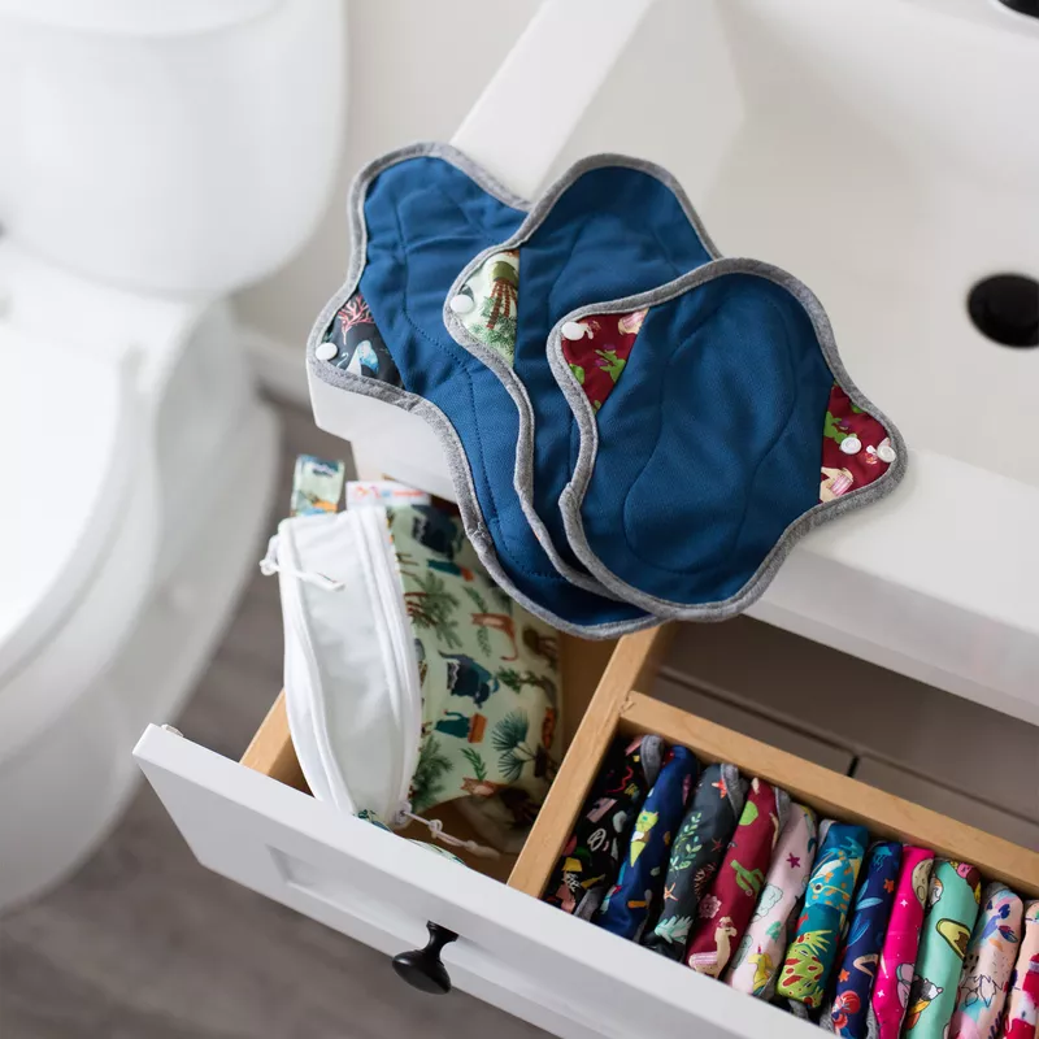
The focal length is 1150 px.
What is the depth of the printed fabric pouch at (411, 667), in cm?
73.1
